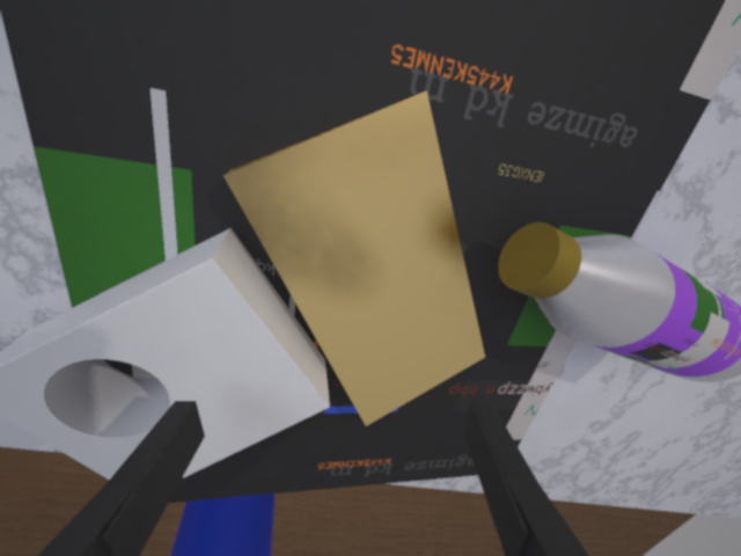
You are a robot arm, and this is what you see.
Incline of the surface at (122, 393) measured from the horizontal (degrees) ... 90
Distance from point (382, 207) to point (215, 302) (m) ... 0.07
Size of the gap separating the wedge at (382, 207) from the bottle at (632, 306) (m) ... 0.02
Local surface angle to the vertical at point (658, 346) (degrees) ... 69
